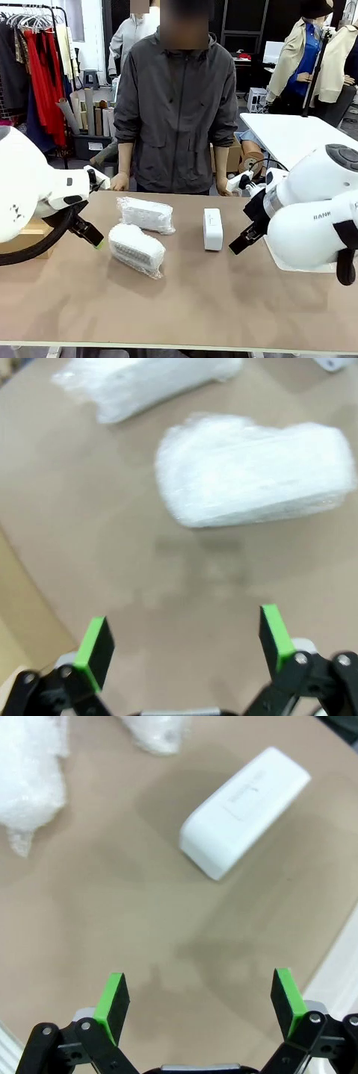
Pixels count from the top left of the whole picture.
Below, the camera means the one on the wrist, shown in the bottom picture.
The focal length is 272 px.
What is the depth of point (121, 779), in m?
0.276
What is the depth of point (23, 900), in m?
0.249
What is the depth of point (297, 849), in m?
0.289
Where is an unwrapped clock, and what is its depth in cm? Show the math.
Location: (244, 811)
Opposite edges: (219, 789), (265, 831)
Apparent span = √((265 − 219)² + (831 − 789)²) = 62 px
True span ≈ 5.1 cm
Depth = focal length × true span ÷ apparent span = 272 × 5.1 ÷ 62 = 22.4 cm
